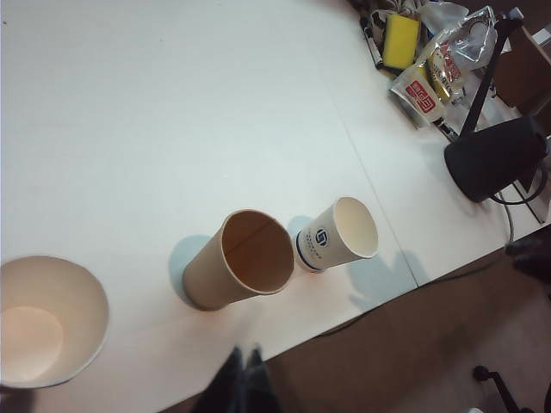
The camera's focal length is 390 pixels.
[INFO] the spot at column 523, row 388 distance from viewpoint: 208 cm.
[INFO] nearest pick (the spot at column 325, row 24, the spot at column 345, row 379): The spot at column 325, row 24.
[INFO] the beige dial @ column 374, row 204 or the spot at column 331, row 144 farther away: No beige dial in this image.
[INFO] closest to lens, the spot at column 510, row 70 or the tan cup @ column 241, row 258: The tan cup @ column 241, row 258.
